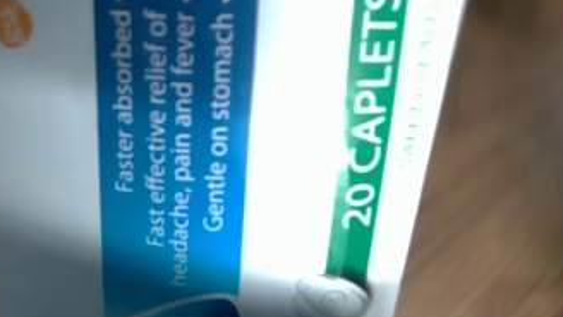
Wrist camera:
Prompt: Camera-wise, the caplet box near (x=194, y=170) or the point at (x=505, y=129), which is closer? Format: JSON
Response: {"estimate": "caplet box near (x=194, y=170)"}

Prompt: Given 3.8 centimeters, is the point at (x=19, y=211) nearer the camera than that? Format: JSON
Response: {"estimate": false}

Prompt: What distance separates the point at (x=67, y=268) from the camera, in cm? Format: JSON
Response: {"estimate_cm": 6.0}

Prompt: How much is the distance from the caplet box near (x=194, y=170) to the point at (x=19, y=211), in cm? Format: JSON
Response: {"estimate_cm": 2.1}

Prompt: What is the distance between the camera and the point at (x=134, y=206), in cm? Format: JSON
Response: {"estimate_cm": 5.8}

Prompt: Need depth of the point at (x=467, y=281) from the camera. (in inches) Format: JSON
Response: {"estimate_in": 16.1}

